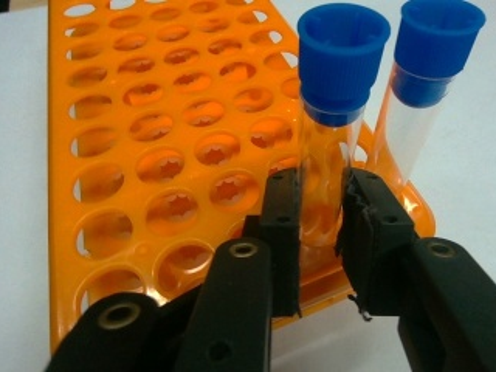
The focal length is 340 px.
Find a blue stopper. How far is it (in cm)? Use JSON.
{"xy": [440, 25], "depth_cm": 7.0}
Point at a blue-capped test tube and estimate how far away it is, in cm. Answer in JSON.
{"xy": [343, 28], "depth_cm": 5.9}
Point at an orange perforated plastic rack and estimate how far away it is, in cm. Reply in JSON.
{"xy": [174, 106], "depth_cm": 14.9}
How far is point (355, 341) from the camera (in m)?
0.137
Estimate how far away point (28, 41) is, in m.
0.261
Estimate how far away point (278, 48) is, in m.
0.175
